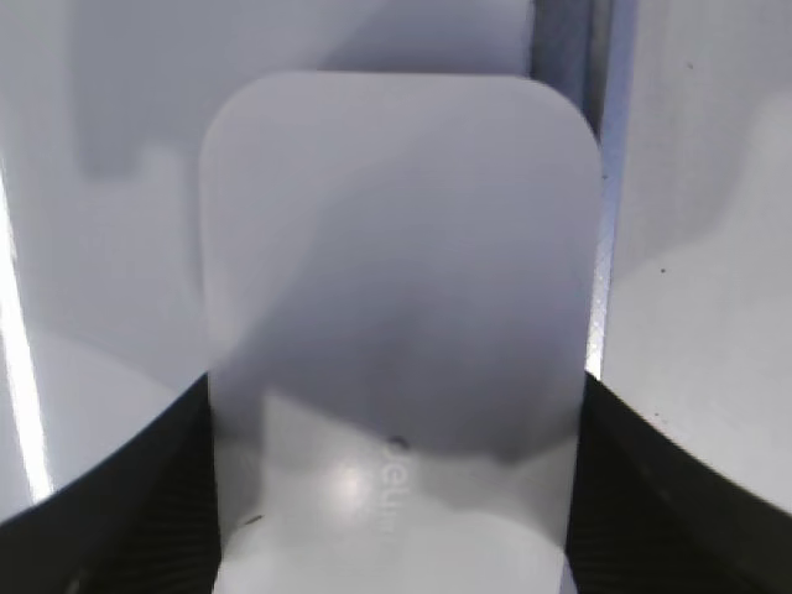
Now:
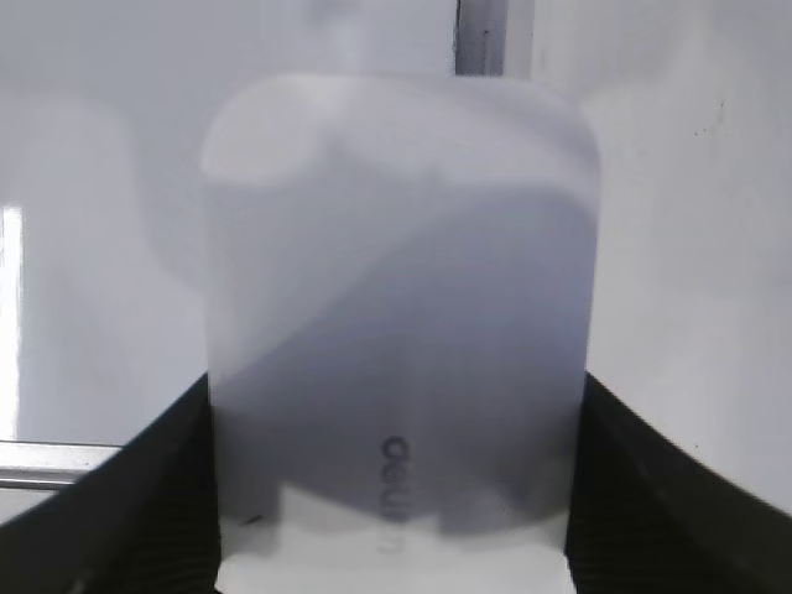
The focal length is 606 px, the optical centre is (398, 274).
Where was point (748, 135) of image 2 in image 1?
out of view
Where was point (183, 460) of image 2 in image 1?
on the gripper
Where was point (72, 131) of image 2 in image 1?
out of view
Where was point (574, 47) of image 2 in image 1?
out of view
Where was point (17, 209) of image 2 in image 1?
out of view
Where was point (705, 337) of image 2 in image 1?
out of view
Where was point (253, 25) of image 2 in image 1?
out of view
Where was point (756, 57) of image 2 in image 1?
out of view
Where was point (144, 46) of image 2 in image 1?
out of view
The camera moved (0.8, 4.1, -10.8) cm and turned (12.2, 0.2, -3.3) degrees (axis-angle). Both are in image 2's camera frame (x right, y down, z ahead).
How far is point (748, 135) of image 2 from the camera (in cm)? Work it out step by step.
Match in image 1: out of view, so can't triangulate
Depth ≈ 23.9 cm
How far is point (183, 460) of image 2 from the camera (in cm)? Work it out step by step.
Match in image 1: it moves with the camera, so can't triangulate
Depth ≈ 8.5 cm
